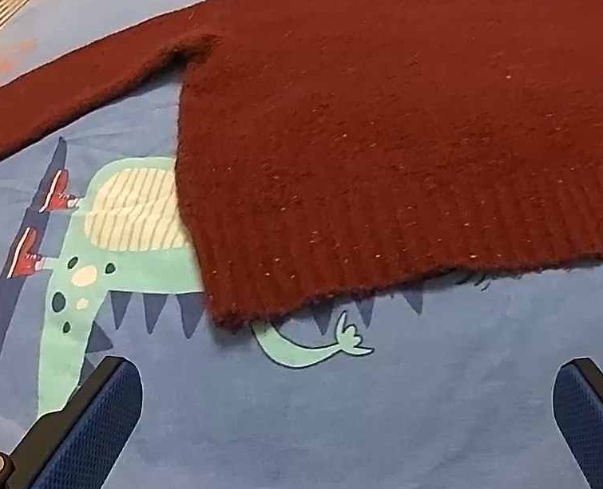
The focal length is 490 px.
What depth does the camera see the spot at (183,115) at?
Around 0.366 meters
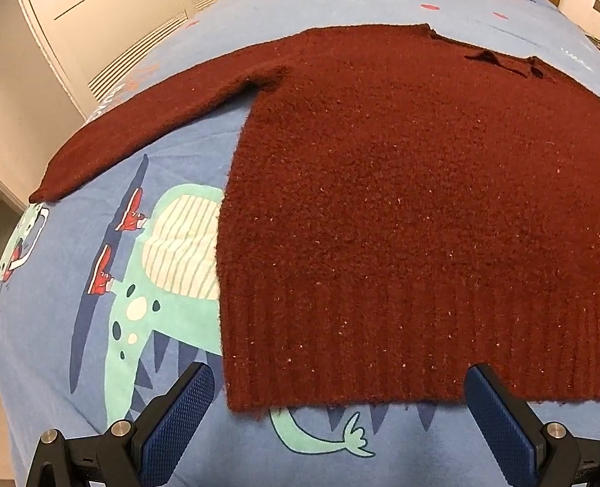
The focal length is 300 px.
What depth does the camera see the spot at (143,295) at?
Around 0.193 meters
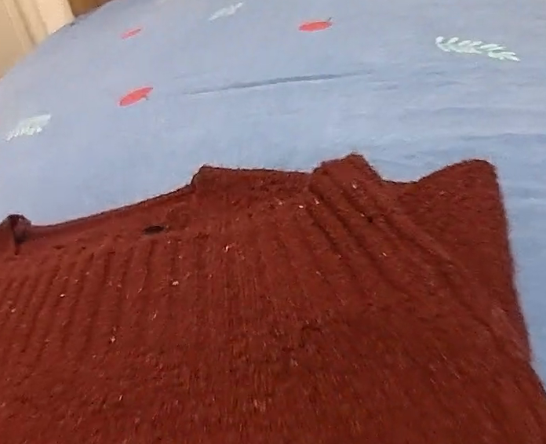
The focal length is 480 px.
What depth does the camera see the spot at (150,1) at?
Around 1.207 meters
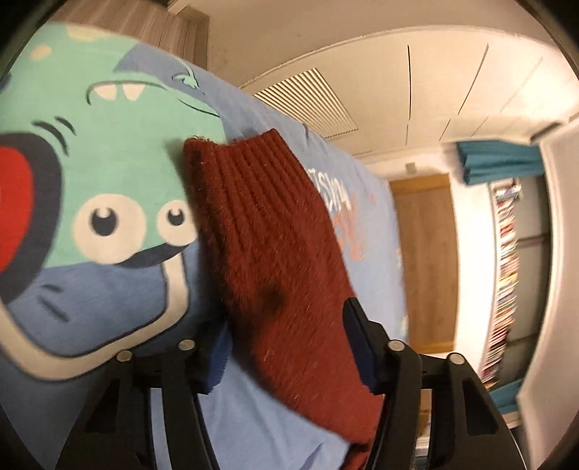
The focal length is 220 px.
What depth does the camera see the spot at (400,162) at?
Around 1.567 meters
